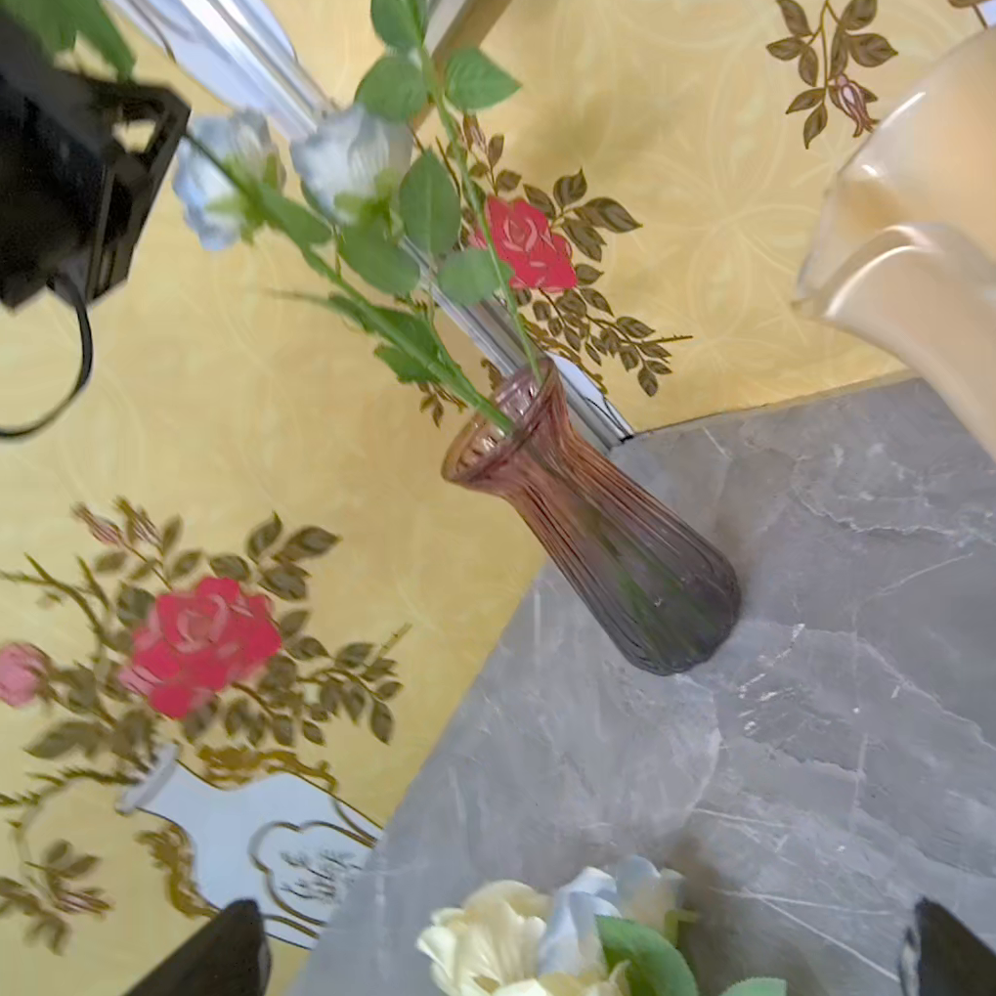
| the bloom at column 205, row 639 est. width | 0.094 m. |
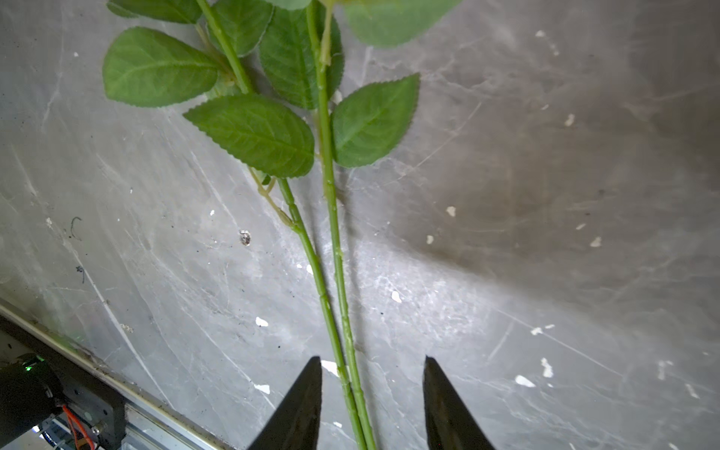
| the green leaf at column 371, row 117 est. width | 0.041 m. |
